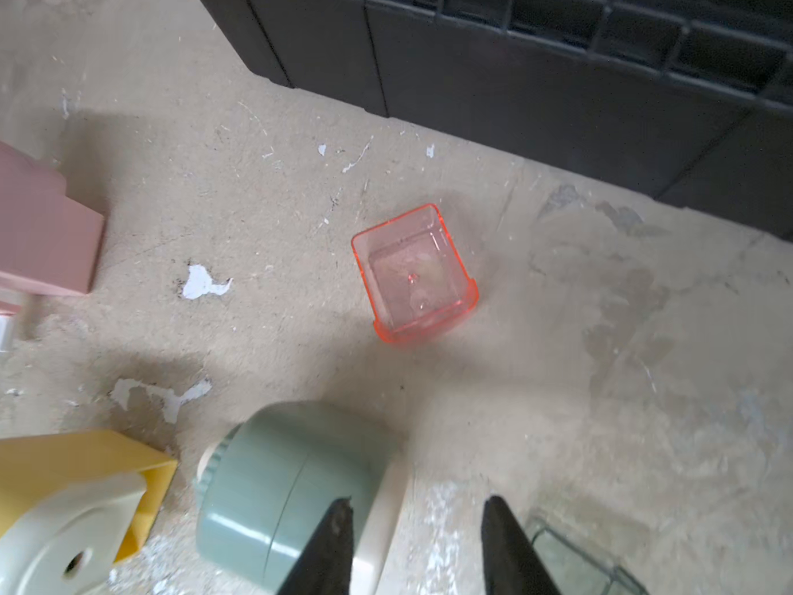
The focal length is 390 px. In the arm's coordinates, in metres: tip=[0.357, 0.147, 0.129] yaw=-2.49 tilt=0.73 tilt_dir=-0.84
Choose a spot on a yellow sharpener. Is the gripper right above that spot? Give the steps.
Yellow sharpener: pixel (9, 521)
Spot straight below the gripper: (430, 460)
Gap right in the picture ≈ -0.148 m
Gap up in the picture ≈ -0.014 m
Picture right, in the arm's axes = (cos(yaw), sin(yaw)) = (cos(-2.49), sin(-2.49)) = (-0.795, -0.606)
Picture up, in the arm's axes = (-sin(yaw), cos(yaw)) = (0.606, -0.795)
Move = gap right × picture right + gap up × picture up = -0.148 × (-0.795, -0.606) + (-0.014) × (0.606, -0.795) = (0.109, 0.101) m
Goal = tip + move = (0.357, 0.147) + (0.109, 0.101) = (0.466, 0.248) m
Distance to move = √(0.109² + 0.101²) = 0.149 m
Lined up (within 0.02 m)? 0.149 ≥ 0.02, so no
